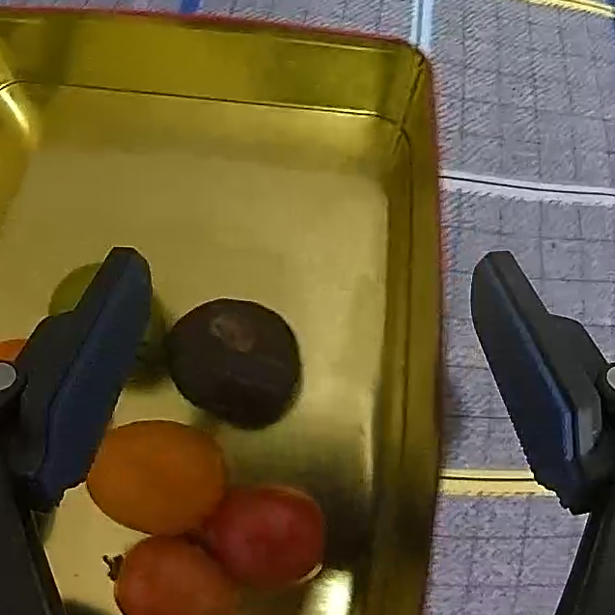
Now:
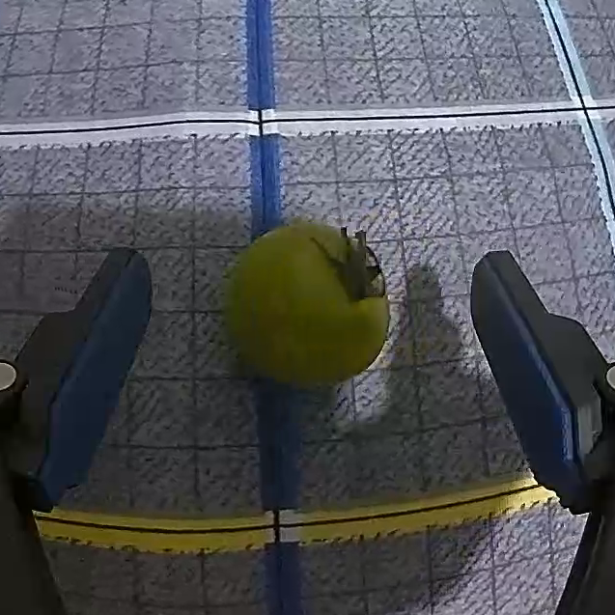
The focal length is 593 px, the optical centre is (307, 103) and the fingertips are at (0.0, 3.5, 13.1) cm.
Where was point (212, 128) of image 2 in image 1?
out of view
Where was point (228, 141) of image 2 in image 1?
out of view
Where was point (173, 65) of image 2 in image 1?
[592, 151]
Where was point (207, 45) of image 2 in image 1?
[612, 141]
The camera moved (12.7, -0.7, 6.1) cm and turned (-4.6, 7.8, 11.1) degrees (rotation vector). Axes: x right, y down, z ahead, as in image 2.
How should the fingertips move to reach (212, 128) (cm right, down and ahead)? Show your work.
Same point in image 1: out of view, so can't triangulate
Estimated depth ≈ 16.6 cm
Right of the camera = (x - centre x) × depth / focal length = (212 - 307) × 16.6 / 593 = -2.7 cm
Down from the camera = (y - centre y) × depth / focal length = (128 - 103) × 16.6 / 593 = 0.7 cm
Offset = (right, down, depth) - fingertips = (-2.7, 0.7, 16.6) - (0.0, 3.5, 13.1) = (-2.7, -2.8, 3.5) cm
Between the fingers? no
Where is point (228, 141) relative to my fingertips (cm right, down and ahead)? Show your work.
Same point in image 1: out of view, so can't triangulate
Estimated depth ≈ 16.5 cm
Right of the camera = (x - centre x) × depth / focal length = (228 - 307) × 16.5 / 593 = -2.2 cm
Down from the camera = (y - centre y) × depth / focal length = (141 - 103) × 16.5 / 593 = 1.1 cm
Offset = (right, down, depth) - fingertips = (-2.2, 1.1, 16.5) - (0.0, 3.5, 13.1) = (-2.2, -2.4, 3.4) cm
Between the fingers? no
